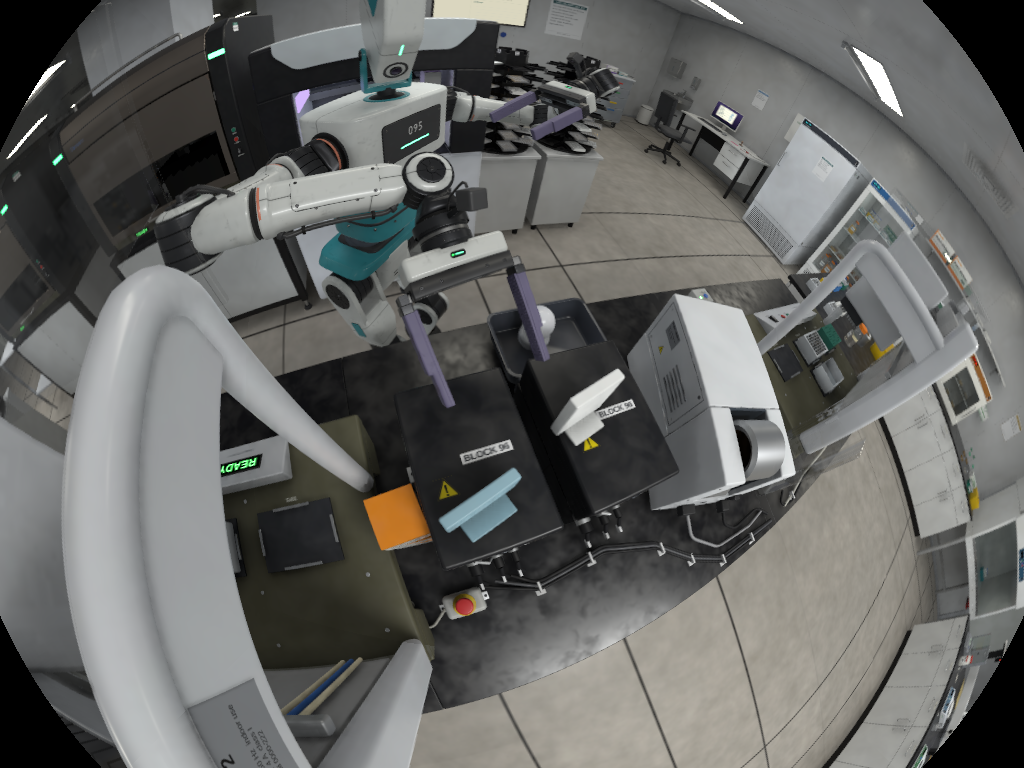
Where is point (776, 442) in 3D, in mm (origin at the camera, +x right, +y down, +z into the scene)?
(431, 95, 429)

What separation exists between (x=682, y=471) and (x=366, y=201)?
0.623 metres

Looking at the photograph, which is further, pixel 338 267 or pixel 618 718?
pixel 618 718

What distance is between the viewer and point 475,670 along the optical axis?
44.5cm

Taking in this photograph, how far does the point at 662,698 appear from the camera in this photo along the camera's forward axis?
3.316 feet

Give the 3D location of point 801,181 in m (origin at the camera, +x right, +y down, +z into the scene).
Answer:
(3.180, -2.224, 2.264)

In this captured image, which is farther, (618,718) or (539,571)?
(618,718)

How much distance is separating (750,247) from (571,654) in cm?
412.4

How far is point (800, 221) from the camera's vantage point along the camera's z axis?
8.180 feet

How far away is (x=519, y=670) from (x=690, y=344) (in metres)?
0.660

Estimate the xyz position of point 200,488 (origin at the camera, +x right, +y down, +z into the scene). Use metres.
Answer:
(-0.132, 0.044, 0.096)

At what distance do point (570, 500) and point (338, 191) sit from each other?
19.92 inches

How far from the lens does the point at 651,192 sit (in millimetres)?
3033

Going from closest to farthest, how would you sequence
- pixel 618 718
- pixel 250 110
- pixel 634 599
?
pixel 634 599 → pixel 250 110 → pixel 618 718

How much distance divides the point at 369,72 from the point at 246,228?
1.137 m

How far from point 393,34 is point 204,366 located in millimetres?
589

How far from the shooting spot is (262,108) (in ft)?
2.293

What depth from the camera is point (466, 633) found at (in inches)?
18.85

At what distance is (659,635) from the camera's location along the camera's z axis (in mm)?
1181

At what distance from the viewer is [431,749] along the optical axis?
0.808 meters

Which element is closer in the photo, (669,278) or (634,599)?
(634,599)

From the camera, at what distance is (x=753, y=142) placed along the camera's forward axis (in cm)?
309.5

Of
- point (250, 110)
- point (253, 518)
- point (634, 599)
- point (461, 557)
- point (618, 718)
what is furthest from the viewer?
point (618, 718)
